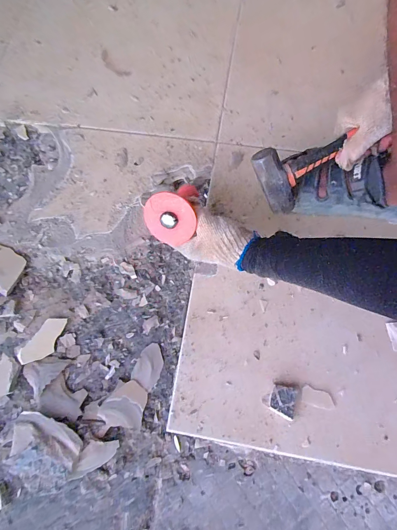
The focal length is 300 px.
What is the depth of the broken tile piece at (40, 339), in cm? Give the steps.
Endpoints: (65, 318), (22, 365)
Actual span ≈ 10.2 cm
Span in the image = sqrt((65 - 22)^2 + (365 - 318)^2) = 64 px
Distance = focal length * actual span / span in the image = 300 * 10.2 / 64 = 47.8 cm
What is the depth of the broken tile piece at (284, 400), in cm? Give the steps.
Endpoints: (290, 385), (283, 417)
Actual span ≈ 4.8 cm
Span in the image = sqrt((290 - 283)^2 + (417 - 385)^2) = 33 px
Distance = focal length * actual span / span in the image = 300 * 4.8 / 33 = 43.6 cm
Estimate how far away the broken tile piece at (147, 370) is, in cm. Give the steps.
Endpoints: (159, 346), (139, 384)
Actual span ≈ 6.8 cm
Span in the image = sqrt((159 - 139)^2 + (384 - 346)^2) = 43 px
Distance = focal length * actual span / span in the image = 300 * 6.8 / 43 = 47.4 cm
